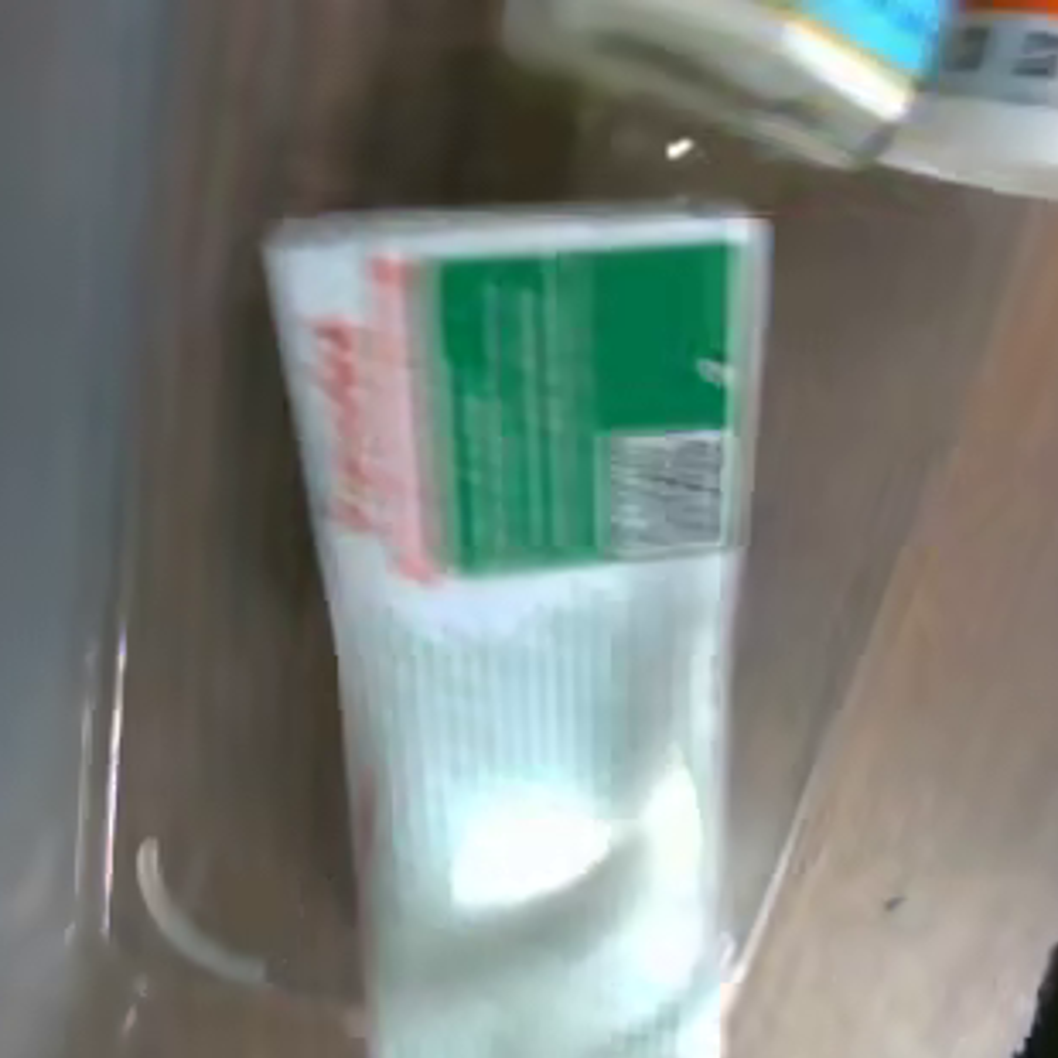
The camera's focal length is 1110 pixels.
What width must the gripper clear to close on the green label at (581,339)?
A. 1.5 cm
B. 3.2 cm
C. 0.7 cm
D. 0.3 cm
Answer: B.
Estimate how far from the lens the green label at (581,339) is.
A. 11.6 cm
B. 8.1 cm
C. 3.9 cm
D. 5.6 cm
Answer: A.
